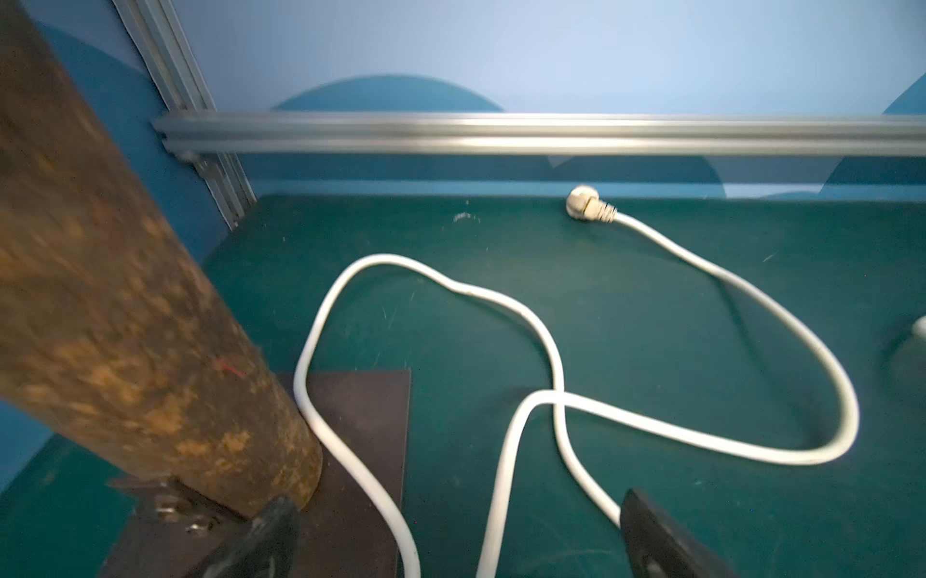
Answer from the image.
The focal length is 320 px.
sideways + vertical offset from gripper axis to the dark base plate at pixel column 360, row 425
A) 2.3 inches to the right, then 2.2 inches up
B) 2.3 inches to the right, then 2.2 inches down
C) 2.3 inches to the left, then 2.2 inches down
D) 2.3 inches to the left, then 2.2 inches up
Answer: C)
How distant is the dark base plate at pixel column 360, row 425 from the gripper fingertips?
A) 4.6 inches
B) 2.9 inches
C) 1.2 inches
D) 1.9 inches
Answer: A)
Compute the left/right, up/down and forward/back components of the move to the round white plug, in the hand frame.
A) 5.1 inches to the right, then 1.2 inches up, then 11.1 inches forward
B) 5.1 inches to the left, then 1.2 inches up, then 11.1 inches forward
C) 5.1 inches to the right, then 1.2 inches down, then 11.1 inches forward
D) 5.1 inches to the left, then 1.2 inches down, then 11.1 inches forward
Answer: A)
